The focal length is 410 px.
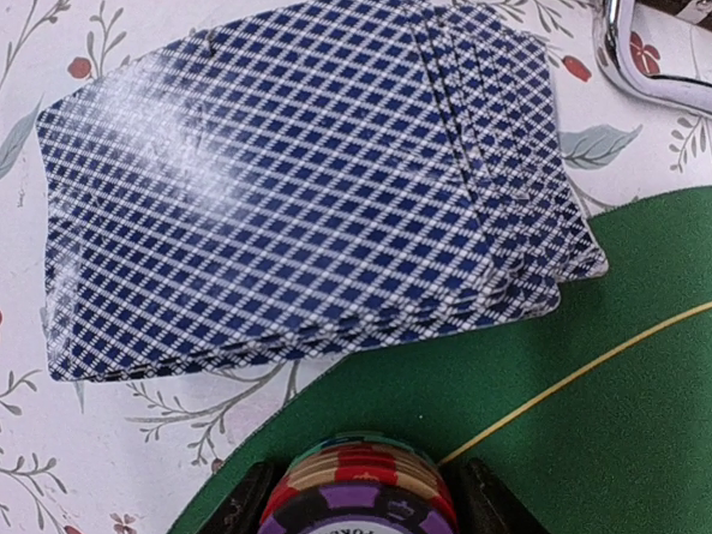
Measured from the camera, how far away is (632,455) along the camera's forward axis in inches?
3.64

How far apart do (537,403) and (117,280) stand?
9.9 centimetres

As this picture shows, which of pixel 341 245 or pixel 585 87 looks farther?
pixel 585 87

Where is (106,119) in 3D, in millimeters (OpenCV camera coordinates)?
(-51, -30, 69)

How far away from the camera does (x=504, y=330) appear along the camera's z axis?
9.3cm

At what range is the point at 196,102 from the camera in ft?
0.222

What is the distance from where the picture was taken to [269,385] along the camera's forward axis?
95mm

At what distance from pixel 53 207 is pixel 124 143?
23 millimetres

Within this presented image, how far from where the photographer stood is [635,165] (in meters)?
0.094

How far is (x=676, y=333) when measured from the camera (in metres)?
0.093

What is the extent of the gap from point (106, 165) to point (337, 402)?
0.073m

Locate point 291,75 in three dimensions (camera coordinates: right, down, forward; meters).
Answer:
(-0.012, -0.035, 0.068)

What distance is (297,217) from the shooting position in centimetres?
6.5

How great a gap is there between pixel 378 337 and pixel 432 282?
12mm

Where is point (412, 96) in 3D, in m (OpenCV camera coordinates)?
(0.010, -0.031, 0.069)

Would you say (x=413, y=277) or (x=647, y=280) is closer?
(x=413, y=277)

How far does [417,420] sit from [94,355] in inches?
2.86

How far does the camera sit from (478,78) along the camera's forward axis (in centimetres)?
7.6

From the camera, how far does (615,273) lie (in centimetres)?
9.3

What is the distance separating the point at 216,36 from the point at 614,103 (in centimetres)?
10.4
